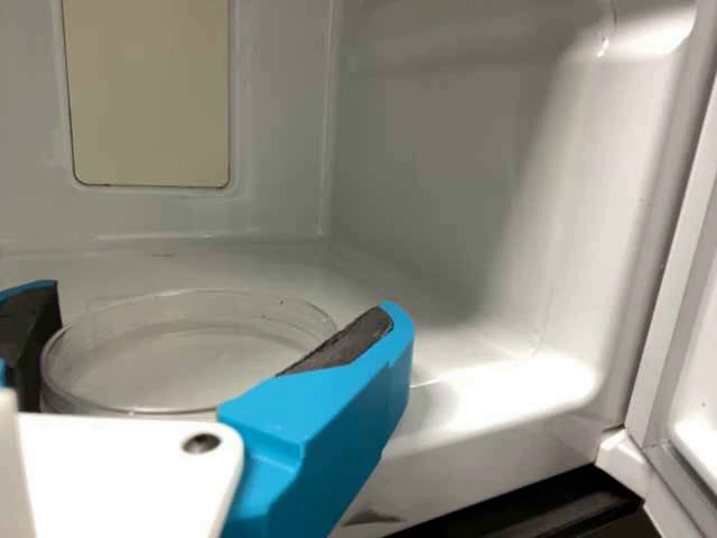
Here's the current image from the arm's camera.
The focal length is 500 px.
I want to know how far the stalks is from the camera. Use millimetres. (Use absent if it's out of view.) absent
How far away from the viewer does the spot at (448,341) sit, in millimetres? 244 millimeters.
